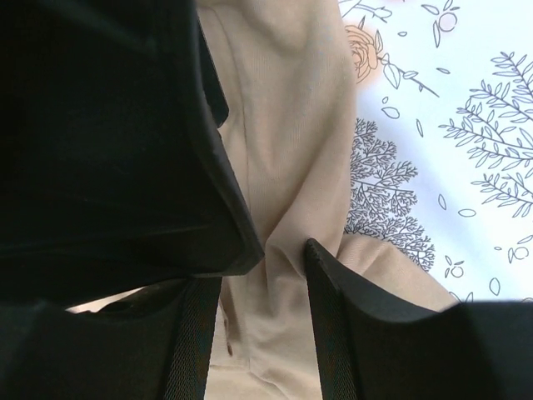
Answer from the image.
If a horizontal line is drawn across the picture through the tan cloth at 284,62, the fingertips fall below it.
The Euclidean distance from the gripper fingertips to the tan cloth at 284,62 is 8.6 cm.
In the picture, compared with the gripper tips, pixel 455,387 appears lower.
